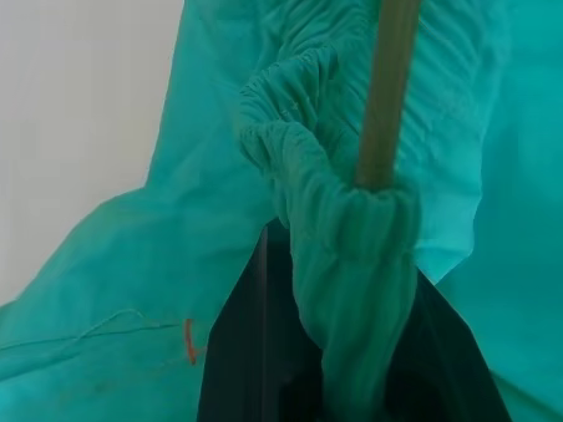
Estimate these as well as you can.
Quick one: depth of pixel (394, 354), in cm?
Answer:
About 6.2 cm
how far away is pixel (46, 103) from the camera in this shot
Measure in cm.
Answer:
About 23.9 cm
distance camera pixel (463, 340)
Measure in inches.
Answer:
About 2.5 in
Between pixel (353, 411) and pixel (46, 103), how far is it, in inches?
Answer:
About 9.1 in
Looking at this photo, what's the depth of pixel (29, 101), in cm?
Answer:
About 24.3 cm
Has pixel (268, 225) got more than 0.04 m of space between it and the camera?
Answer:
Yes
